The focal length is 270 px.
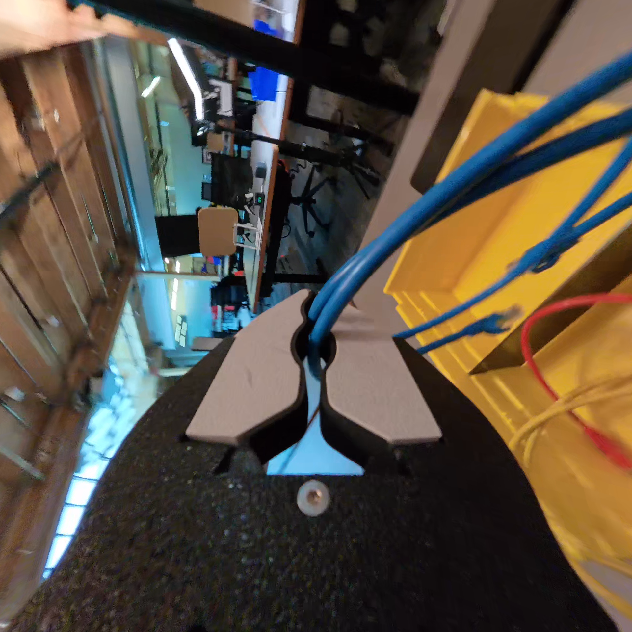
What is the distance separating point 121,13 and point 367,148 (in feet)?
5.56

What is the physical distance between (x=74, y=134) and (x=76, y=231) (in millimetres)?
1608

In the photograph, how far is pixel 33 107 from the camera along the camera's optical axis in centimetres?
362.4

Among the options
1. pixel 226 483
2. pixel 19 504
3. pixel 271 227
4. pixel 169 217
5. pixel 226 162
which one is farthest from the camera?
pixel 19 504

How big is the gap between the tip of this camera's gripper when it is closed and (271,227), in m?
1.76

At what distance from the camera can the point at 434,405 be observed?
71 millimetres

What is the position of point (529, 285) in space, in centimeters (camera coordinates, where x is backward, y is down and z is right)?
(-28.6, -3.3, 23.0)

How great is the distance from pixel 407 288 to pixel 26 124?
5.97 m

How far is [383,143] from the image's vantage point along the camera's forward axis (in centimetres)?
168.2

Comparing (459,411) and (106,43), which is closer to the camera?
(459,411)

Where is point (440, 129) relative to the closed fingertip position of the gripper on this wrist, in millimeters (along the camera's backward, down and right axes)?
(-248, -264, 184)

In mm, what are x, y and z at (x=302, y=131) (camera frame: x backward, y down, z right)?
(-2800, -1952, -144)

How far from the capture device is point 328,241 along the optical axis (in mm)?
2492

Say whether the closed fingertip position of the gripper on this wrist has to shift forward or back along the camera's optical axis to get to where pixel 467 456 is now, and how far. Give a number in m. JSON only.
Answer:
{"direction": "back", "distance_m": 0.084}

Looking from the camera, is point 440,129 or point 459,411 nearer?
point 459,411

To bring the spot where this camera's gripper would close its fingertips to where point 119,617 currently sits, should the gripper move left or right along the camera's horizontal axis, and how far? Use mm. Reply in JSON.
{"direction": "left", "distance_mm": 27}

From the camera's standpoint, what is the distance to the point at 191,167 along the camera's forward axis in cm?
498.5

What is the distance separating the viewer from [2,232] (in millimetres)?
3345

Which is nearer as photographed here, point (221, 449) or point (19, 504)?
point (221, 449)

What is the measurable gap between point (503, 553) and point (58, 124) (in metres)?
6.60

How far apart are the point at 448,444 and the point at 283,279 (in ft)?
7.93

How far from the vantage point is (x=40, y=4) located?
10.550 ft

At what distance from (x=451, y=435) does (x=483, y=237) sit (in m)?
0.34

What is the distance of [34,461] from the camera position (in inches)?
146.34

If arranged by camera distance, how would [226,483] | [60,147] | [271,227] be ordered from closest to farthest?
[226,483] < [271,227] < [60,147]

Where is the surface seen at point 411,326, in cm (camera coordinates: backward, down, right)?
(-31.2, 1.2, 11.2)

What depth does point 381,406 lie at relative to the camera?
0.07 metres
